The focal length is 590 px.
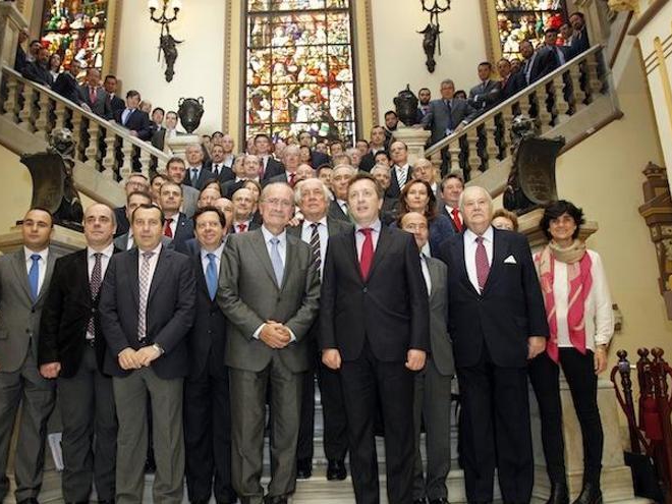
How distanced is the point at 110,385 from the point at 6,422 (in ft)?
2.09

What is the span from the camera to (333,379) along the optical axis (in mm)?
2957

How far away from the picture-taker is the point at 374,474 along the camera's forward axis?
8.62 feet

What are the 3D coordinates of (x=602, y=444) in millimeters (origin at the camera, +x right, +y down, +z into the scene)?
(1246, 904, 2865)

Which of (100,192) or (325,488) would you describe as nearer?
(325,488)

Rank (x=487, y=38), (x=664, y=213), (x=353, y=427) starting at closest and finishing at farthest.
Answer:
(x=353, y=427) < (x=664, y=213) < (x=487, y=38)

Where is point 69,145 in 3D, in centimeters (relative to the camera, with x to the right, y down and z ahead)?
(-198, -80, 427)

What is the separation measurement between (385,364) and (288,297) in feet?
1.85

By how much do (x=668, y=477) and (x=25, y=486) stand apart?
3210 mm

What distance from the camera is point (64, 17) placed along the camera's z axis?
1063cm

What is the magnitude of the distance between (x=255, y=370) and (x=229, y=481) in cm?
61

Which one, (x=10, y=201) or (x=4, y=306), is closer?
(x=4, y=306)

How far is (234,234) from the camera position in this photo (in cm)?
295

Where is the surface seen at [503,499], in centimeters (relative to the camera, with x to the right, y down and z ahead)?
(77, 114, 278)

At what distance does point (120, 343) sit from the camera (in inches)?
106

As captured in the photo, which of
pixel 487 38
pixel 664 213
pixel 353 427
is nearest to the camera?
pixel 353 427

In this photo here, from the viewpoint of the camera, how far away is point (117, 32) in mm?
10123

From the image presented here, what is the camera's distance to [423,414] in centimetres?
301

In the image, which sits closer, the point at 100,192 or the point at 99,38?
the point at 100,192

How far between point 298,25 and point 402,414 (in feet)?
31.4

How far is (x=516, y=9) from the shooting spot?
10598mm

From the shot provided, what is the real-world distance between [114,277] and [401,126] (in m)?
5.72

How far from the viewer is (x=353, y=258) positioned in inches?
109
